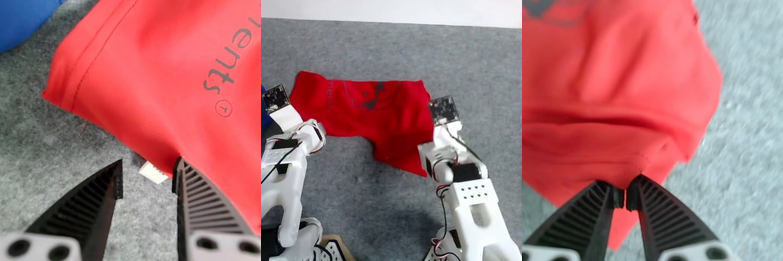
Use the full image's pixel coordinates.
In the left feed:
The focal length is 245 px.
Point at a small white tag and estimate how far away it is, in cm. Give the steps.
Position in the image: (152, 171)
Opposite edges: (142, 166), (162, 181)
Span in the image = sqrt((162 - 142)**2 + (181 - 166)**2) = 25 px
Real span ~ 1.6 cm
Depth = focal length * real span / span in the image = 245 * 1.6 / 25 = 15.7 cm
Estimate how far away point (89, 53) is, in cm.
13.0
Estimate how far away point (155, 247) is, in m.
0.147
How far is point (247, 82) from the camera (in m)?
0.152
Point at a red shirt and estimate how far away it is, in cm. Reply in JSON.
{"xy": [189, 81], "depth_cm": 14.6}
